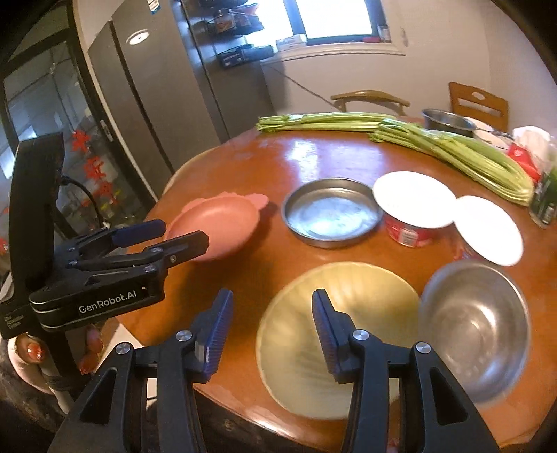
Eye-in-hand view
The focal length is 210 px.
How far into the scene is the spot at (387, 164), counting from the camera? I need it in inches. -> It's 14.3 inches away.
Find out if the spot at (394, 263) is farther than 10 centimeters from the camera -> Yes.
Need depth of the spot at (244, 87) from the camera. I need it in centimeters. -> Somewhere near 99.7 centimeters.
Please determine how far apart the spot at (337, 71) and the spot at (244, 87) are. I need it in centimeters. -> Somewhere around 58.4 centimeters.
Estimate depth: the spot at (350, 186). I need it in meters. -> About 0.316 meters.
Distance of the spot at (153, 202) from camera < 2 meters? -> Yes.
